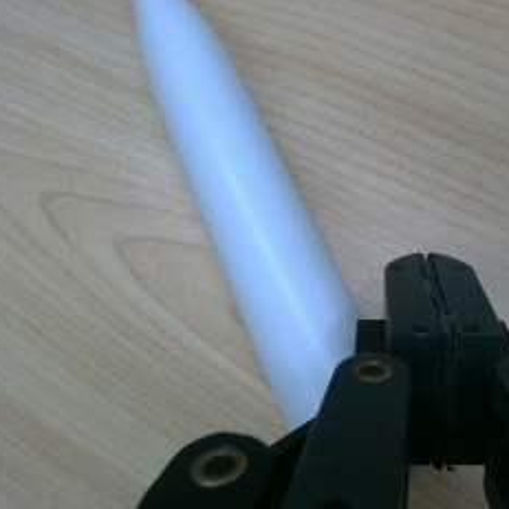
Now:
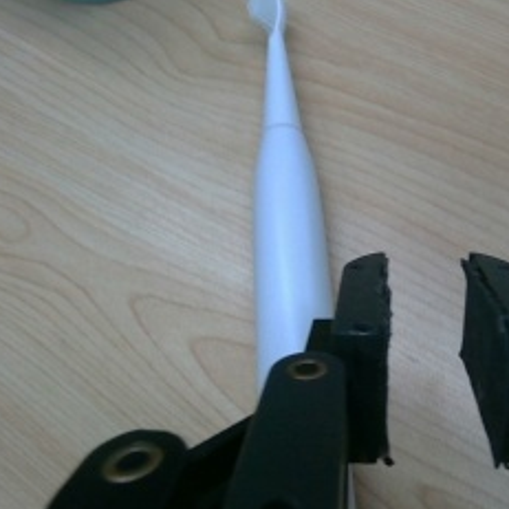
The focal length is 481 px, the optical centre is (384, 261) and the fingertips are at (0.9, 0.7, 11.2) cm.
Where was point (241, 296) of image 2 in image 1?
[175, 186]
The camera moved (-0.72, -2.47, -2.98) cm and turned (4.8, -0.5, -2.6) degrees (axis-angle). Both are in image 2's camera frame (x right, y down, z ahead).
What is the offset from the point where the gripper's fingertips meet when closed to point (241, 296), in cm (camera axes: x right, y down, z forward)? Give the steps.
Same point in image 1: (175, 186)
Lens distortion: small
Without the rotation = (175, 186) rotated by (-4.8, 0.5, 2.6) degrees = (185, 218)
Disparity in y = 218 - 296 = -78 px
Pixels from centre = 218 - 261 = -43 px
Depth = (focal length * move down - pixels from centre * move ahead) / disparity = (481 * (-2.47) - (-43) * (-2.98)) / (-78) = (-1188.07 - 128.14) / (-78) = -1316.21 / (-78) = 16.9 cm
Right of the camera = (x - centre x) * depth / focal length = (241 - 384) * 16.9 / 481 = -5.0 cm
Down from the camera = (y - centre y) * depth / focal length = (296 - 261) * 16.9 / 481 = 1.2 cm
From the fingertips = (right, down, depth) - fingertips = (-5.0, 1.2, 16.9) - (0.9, 0.7, 11.2) = (-5.9, 0.5, 5.7) cm
Between the fingers? no
